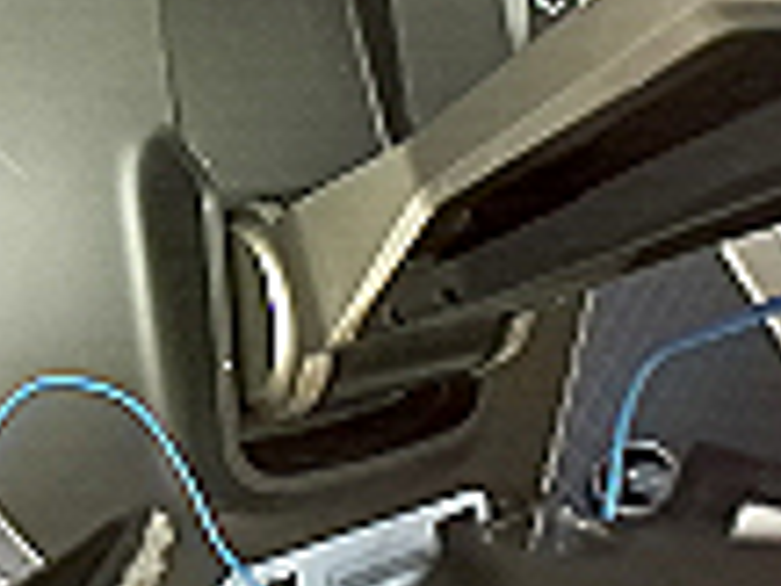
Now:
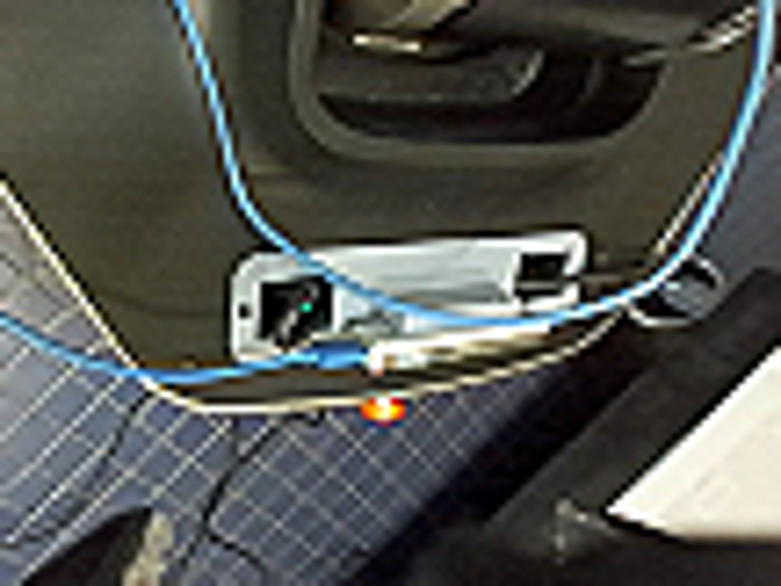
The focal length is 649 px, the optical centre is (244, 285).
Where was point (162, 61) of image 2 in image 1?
[144, 462]
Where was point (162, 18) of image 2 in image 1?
[140, 437]
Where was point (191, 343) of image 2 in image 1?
out of view
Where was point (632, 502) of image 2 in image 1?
out of view
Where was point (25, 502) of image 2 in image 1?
out of view
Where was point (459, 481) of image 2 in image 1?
out of view
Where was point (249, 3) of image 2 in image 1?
[192, 418]
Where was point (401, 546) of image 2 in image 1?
out of view
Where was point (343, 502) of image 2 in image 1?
out of view
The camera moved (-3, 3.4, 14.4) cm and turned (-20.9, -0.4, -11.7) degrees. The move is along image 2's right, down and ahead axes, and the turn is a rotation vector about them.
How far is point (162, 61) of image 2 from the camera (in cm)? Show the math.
Same point in image 1: (144, 462)
Lens distortion: small
Corrected for the turn = (144, 462) rotated by (20.9, 0.4, 11.7) degrees = (142, 200)
Shift in y = 200 - 61 = 139 px
Pixels from centre = 200 - 285 = -85 px
Depth = (focal length * move down - pixels from centre * move ahead) / shift = (649 * 3.4 - (-85) * 14.4) / 139 = (2206.6 - (-1224)) / 139 = 3430.6 / 139 = 24.7 cm
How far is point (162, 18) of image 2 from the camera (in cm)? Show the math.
Same point in image 1: (140, 437)
Lens distortion: small
Corrected for the turn = (140, 437) rotated by (20.9, 0.4, 11.7) degrees = (142, 175)
Shift in y = 175 - 18 = 157 px
Pixels from centre = 175 - 285 = -110 px
Depth = (focal length * move down - pixels from centre * move ahead) / shift = (649 * 3.4 - (-110) * 14.4) / 157 = (2206.6 - (-1584)) / 157 = 3790.6 / 157 = 24.1 cm
